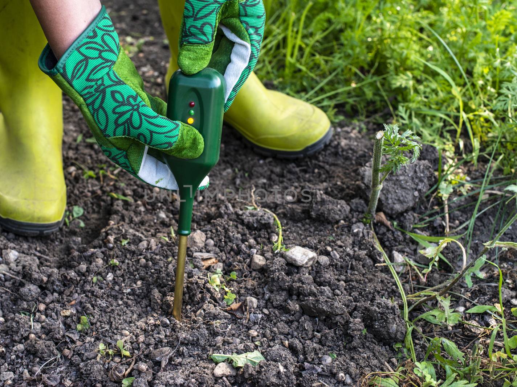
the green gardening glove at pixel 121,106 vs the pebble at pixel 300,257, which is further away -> the pebble
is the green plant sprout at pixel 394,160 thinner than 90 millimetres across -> yes
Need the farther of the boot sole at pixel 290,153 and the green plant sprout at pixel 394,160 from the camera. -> the boot sole
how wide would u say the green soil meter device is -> 49 millimetres
